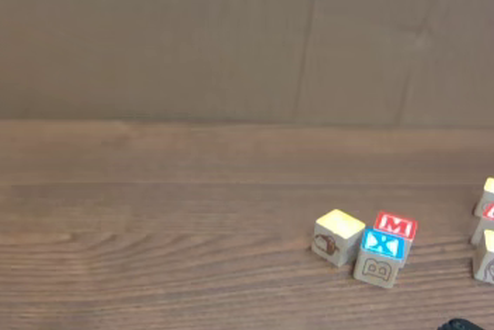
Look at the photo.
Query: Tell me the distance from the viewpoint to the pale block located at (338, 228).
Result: 363 millimeters
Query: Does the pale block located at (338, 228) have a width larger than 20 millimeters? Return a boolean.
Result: true
